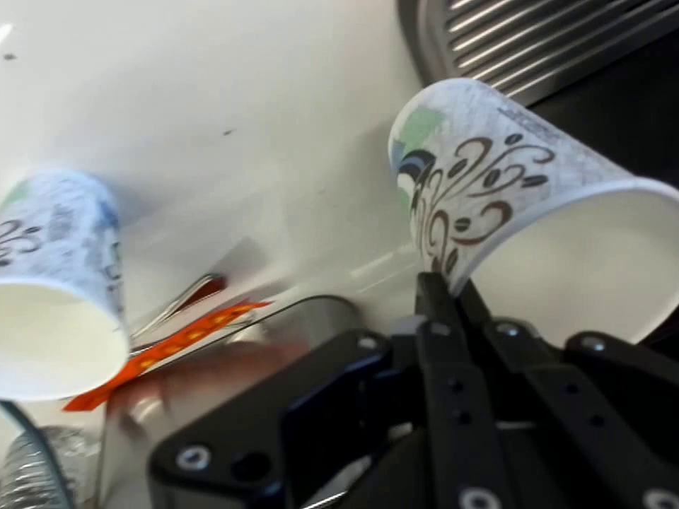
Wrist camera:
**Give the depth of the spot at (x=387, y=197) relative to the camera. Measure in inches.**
The spot at (x=387, y=197) sits about 15 inches away.

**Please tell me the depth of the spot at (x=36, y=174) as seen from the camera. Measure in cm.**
Estimated at 31 centimeters.

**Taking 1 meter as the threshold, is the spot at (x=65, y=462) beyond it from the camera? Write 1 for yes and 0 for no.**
0

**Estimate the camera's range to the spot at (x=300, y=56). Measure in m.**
Depth: 0.30 meters.

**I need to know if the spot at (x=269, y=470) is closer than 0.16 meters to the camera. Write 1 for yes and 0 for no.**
1

